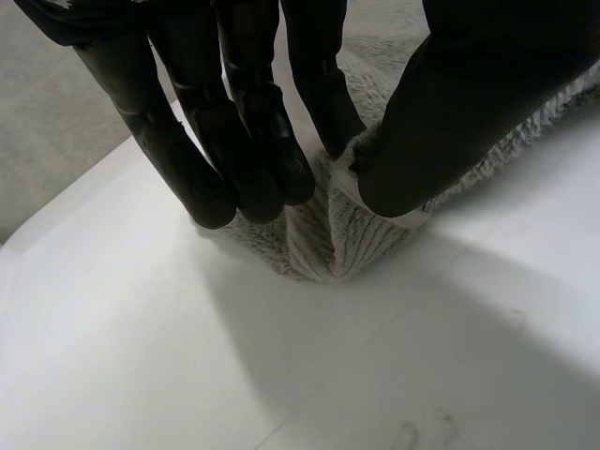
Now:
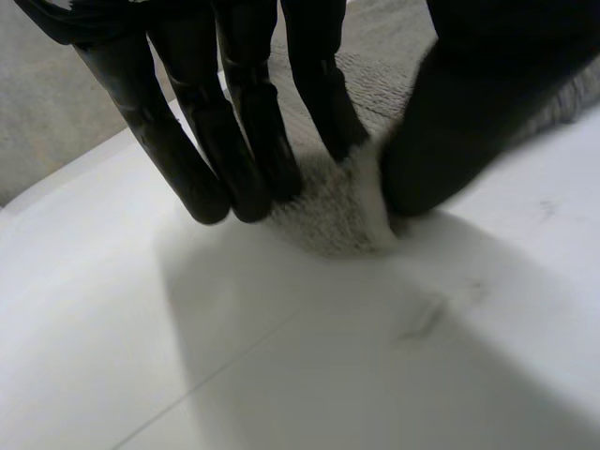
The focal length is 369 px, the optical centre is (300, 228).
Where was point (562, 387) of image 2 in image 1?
out of view
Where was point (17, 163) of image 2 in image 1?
[10, 199]
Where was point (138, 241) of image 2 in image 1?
[127, 309]
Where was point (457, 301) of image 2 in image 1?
[428, 430]
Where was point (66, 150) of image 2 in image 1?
[56, 180]
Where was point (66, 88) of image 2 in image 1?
[46, 118]
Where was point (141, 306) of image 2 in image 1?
[131, 397]
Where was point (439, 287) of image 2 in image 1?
[411, 410]
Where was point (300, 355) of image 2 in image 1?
out of view
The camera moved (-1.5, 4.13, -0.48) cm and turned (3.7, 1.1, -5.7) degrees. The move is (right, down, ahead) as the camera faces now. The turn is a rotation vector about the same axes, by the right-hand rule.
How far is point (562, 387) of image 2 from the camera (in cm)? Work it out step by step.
In image 1: out of view, so can't triangulate
Depth by eye: about 7.5 cm
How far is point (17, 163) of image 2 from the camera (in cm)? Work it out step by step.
In image 1: (10, 199)
Lens distortion: small
With the camera's turn undone = (10, 199) rotated by (-3.7, -1.1, 5.7) degrees = (3, 193)
Shift in y = 193 - 163 = 30 px
Pixels from centre = 193 - 228 = -35 px
Depth = (focal length * move down - pixels from centre * move ahead) / shift = (369 * 4.13 - (-35) * (-0.48)) / 30 = (1523.97 - 16.8) / 30 = 1507.17 / 30 = 50.2 cm
